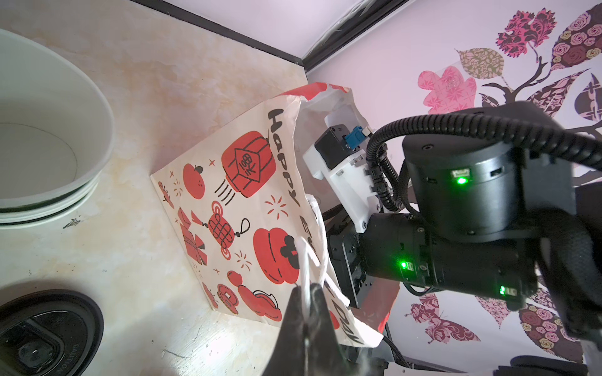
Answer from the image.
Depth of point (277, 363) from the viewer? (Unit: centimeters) About 5.6 cm from the camera.
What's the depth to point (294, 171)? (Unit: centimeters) Roughly 14.3 cm.
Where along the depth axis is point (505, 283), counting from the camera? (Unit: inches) It's 5.0 in away.
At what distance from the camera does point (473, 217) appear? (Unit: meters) Point (473, 217) sits about 0.116 m away.
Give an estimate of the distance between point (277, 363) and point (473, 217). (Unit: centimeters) It's about 12.0 cm.
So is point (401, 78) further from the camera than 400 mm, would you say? Yes
